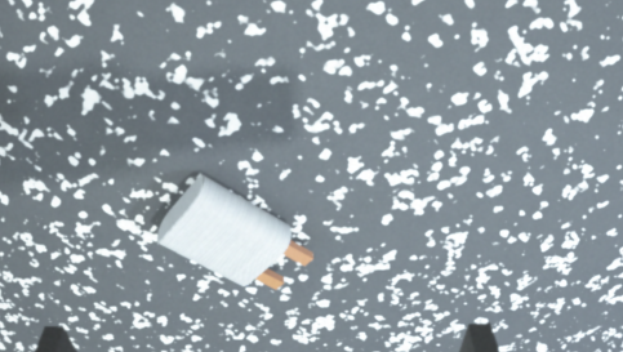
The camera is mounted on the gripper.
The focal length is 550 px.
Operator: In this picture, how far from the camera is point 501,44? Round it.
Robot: 20 centimetres
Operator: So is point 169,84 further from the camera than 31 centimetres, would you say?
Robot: nope
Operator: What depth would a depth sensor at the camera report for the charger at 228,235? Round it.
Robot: 23 centimetres
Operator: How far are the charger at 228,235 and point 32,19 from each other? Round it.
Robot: 12 centimetres
